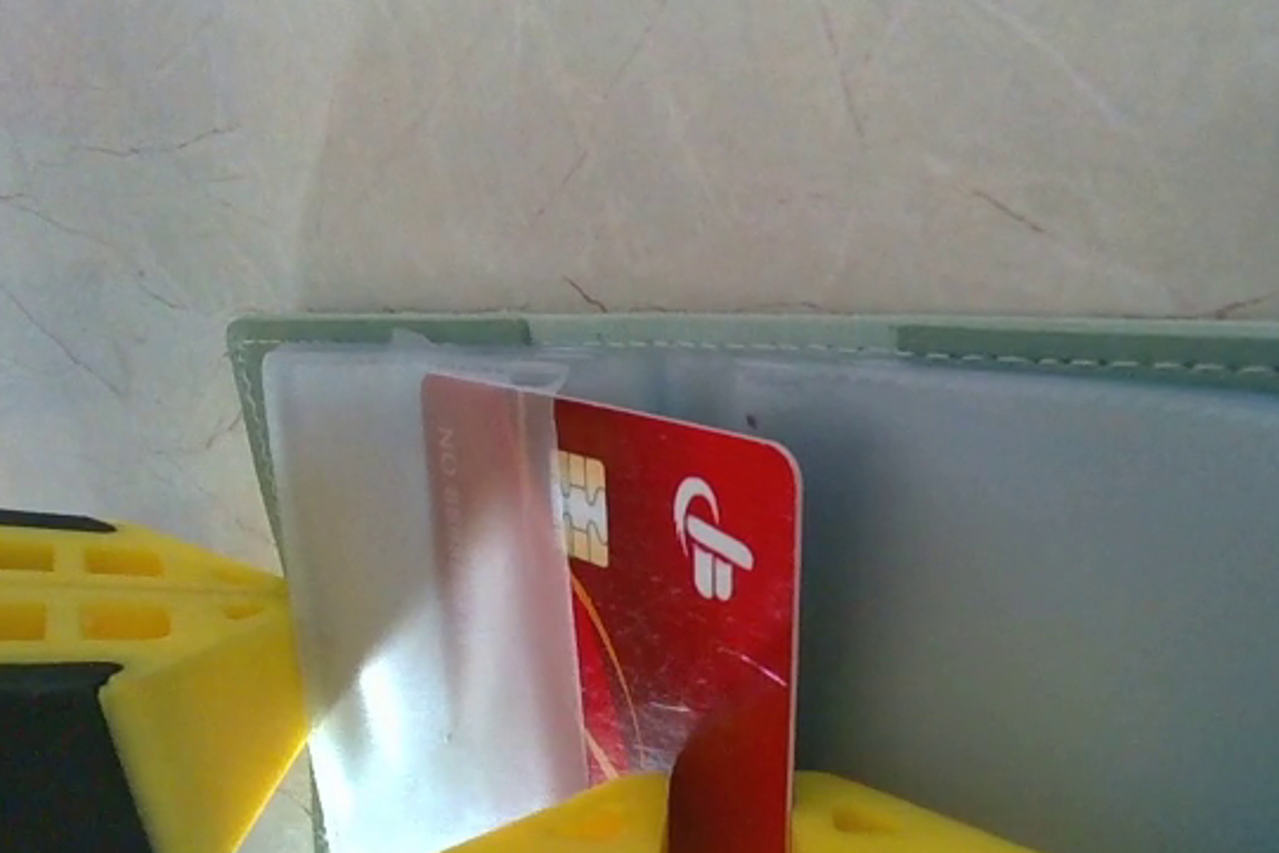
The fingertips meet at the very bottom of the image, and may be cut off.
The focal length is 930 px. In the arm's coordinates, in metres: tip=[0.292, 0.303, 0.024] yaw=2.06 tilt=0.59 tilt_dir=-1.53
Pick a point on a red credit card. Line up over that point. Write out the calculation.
Red credit card: pixel (677, 584)
Where the gripper would land: (727, 820)
Gap right in the image ~ -0.002 m
Gap up in the image ~ 0.025 m
Image right, in the arm's axes = (cos(yaw), sin(yaw)) = (cos(2.06), sin(2.06)) = (-0.470, 0.883)
Image up, in the arm's axes = (-sin(yaw), cos(yaw)) = (-0.883, -0.470)
Move = gap right * image right + gap up * image up = -0.002 * (-0.470, 0.883) + 0.025 * (-0.883, -0.470) = (-0.021, -0.014) m
Goal = tip + move = (0.292, 0.303) + (-0.021, -0.014) = (0.271, 0.289) m
Distance to move = sqrt((-0.021)**2 + (-0.014)**2) = 0.025 m
Lined up before the move (within 0.02 m)? 0.025 >= 0.02, so no
